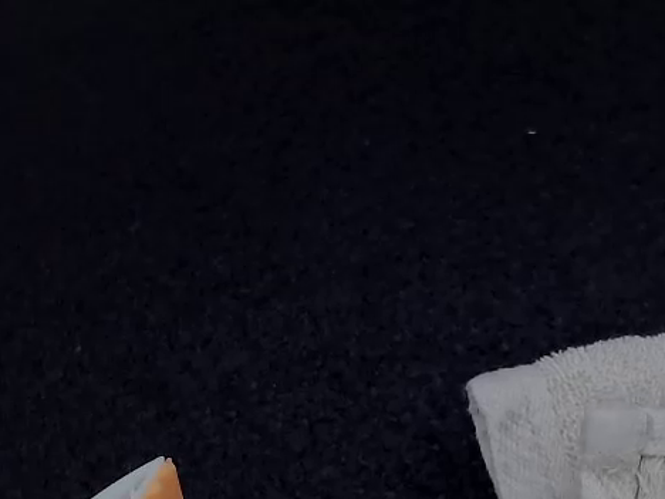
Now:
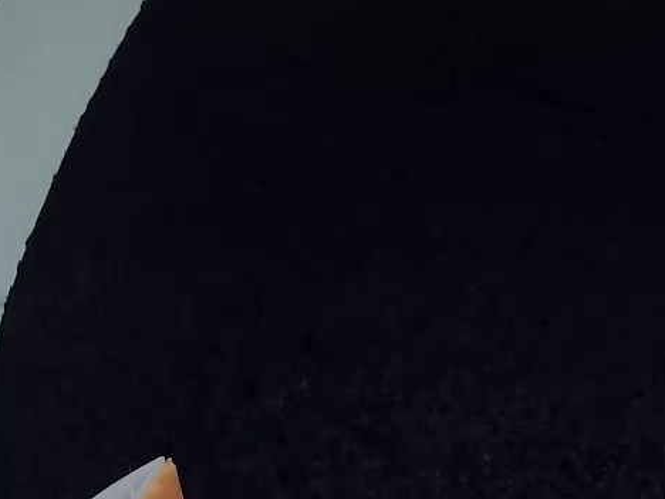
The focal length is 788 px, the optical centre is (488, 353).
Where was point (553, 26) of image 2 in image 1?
out of view
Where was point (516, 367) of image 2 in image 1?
[275, 284]
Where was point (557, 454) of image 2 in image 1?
[327, 365]
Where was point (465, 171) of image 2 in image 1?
[215, 103]
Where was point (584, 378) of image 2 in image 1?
[346, 281]
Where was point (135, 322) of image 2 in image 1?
out of view
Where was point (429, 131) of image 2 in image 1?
[182, 74]
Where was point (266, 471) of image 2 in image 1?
[62, 445]
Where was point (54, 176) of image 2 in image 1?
out of view
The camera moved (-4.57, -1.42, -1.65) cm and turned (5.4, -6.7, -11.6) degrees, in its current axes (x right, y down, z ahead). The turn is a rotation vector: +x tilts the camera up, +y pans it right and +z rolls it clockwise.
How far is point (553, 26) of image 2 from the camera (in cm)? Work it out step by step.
Match in image 1: out of view, so can't triangulate
Depth by eye ≈ 36.8 cm
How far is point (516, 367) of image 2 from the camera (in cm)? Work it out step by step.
Match in image 1: (275, 284)
Lens distortion: too large to triangulate
Depth by eye ≈ 26.8 cm
